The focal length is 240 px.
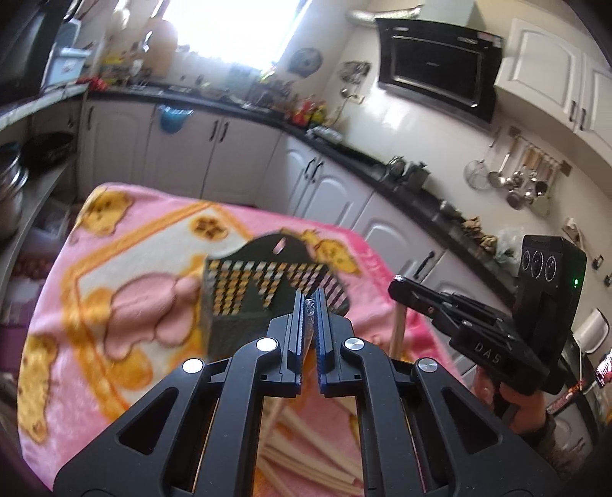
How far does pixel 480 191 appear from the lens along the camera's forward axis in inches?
40.11

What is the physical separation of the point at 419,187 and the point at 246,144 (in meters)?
1.07

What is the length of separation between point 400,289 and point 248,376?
0.14 metres

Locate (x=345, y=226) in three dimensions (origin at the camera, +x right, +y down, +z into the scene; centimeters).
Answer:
(18.4, -7.9, 107.2)

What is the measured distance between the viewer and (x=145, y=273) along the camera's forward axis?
0.32 metres

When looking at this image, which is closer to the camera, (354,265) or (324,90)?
(354,265)

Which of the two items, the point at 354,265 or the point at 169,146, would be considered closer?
the point at 354,265

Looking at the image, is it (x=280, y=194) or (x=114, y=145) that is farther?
(x=280, y=194)

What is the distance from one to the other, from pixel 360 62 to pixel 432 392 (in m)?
2.24

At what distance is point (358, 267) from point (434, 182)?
98.8cm

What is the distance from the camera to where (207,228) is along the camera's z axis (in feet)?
1.59

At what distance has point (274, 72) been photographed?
5.002ft

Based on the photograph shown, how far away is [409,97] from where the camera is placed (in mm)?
1243

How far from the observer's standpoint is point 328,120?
1708mm

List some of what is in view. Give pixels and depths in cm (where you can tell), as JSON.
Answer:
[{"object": "pink blanket", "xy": [115, 268], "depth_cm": 29.1}, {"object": "foil-tipped chopstick", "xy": [309, 311]}]

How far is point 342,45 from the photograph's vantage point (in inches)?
63.48

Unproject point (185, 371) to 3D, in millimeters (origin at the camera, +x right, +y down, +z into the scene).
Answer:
(-40, 42, 62)

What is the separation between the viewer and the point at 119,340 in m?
0.21
